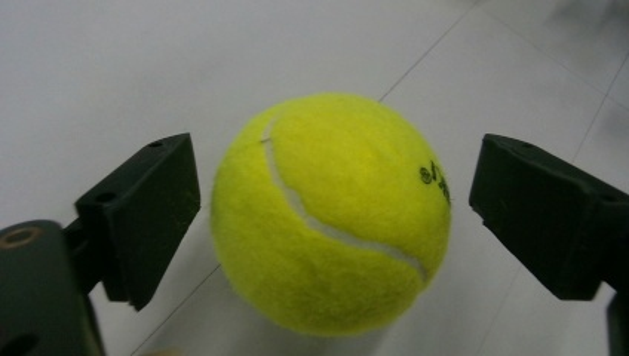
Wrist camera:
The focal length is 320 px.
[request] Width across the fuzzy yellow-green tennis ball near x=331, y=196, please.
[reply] Something like 2.2 inches.
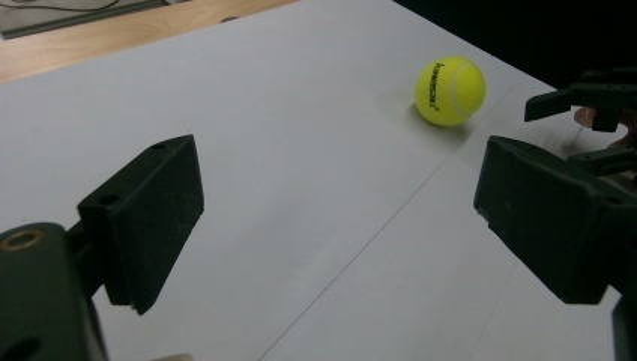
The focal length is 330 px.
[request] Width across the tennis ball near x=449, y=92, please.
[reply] Something like 2.4 inches.
